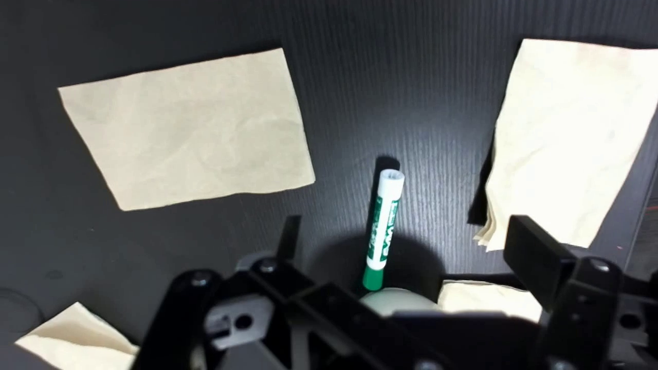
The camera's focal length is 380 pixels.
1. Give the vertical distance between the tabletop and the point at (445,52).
around 0 mm
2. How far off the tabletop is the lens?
around 256 mm
